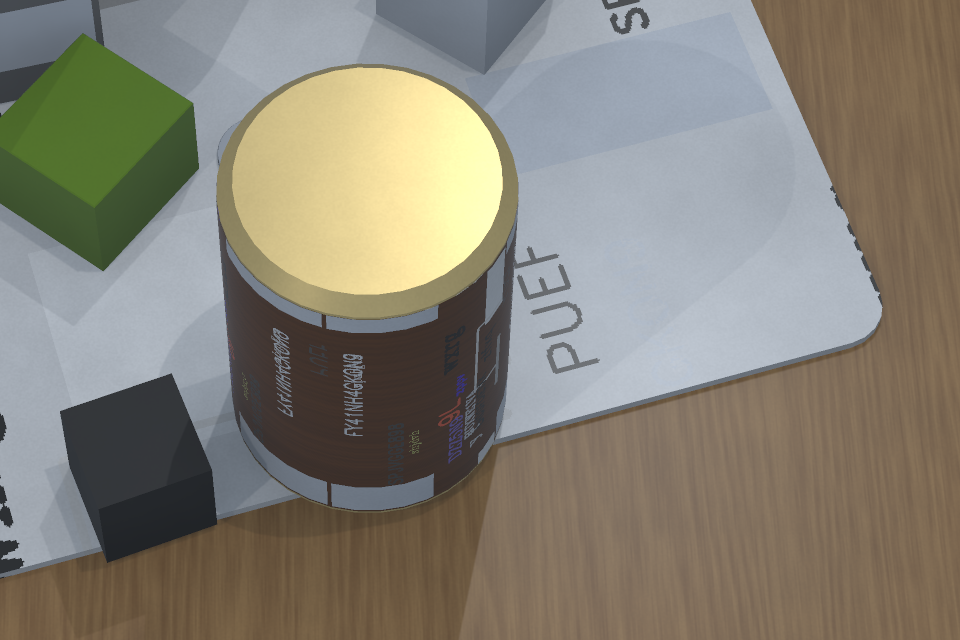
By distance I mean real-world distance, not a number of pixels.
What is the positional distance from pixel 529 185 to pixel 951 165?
12.2cm

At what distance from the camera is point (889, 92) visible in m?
0.963

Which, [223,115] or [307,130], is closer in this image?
[307,130]

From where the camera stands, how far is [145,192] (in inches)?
36.12

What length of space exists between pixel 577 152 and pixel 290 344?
0.160 meters

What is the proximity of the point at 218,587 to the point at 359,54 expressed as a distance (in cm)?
17.4

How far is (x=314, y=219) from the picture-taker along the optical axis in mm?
803

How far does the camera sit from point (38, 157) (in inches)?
35.49

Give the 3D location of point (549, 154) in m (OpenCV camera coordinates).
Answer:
(0.020, -0.047, 0.946)

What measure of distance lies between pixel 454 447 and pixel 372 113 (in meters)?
0.099

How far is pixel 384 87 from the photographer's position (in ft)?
2.701

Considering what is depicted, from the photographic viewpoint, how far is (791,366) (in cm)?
91.6

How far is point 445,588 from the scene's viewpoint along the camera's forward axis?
87.9 centimetres

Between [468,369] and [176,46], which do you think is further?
[176,46]

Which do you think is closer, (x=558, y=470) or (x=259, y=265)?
(x=259, y=265)

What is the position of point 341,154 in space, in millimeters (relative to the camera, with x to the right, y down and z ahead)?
(-34, -41, 813)

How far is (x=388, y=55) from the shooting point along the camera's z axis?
37.88 inches

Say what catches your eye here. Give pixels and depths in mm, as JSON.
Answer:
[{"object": "block", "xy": [95, 151], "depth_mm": 903}, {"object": "can", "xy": [368, 284], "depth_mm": 794}]
